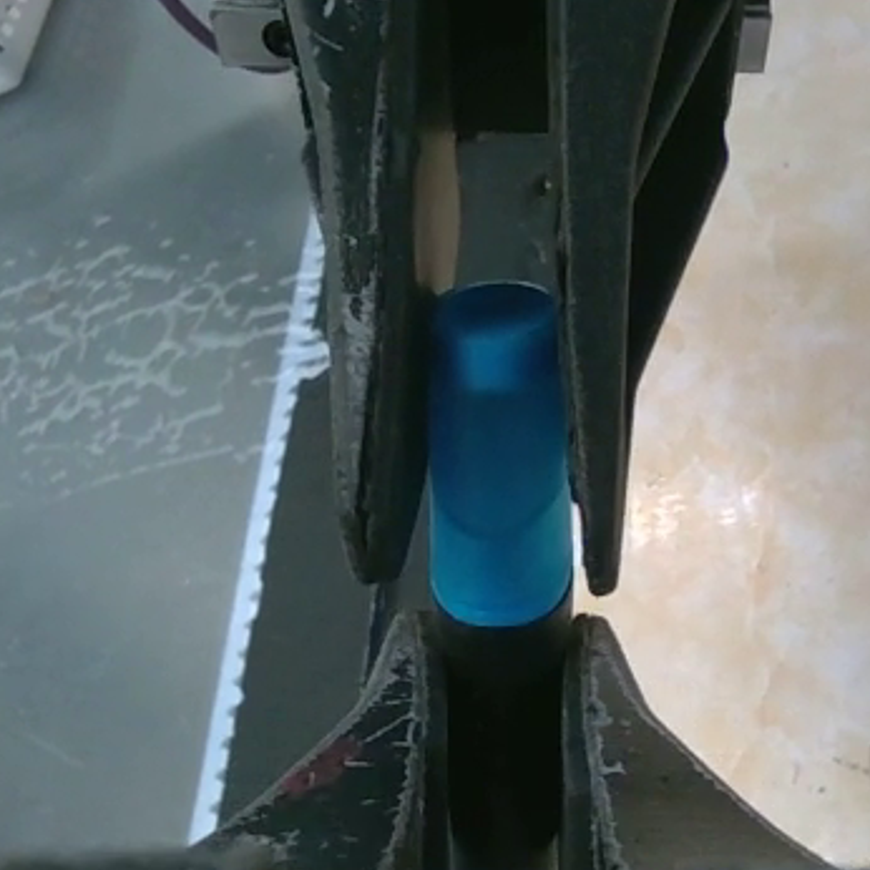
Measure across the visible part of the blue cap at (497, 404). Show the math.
Actual size ≈ 3.6 cm
Edges: (494, 284), (503, 626)
Size in the image = √((503 - 494)² + (626 - 284)²) = 342 px
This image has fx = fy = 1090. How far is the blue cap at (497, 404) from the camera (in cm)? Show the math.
Depth = focal length · actual size / size in the image = 1090 · 3.6 / 342 = 11.5 cm
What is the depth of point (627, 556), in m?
0.336
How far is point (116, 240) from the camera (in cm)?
55.0
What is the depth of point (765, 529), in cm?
31.8
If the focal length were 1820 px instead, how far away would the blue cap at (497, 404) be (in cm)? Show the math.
Depth = focal length · actual size / size in the image = 1820 · 3.6 / 342 = 19.2 cm
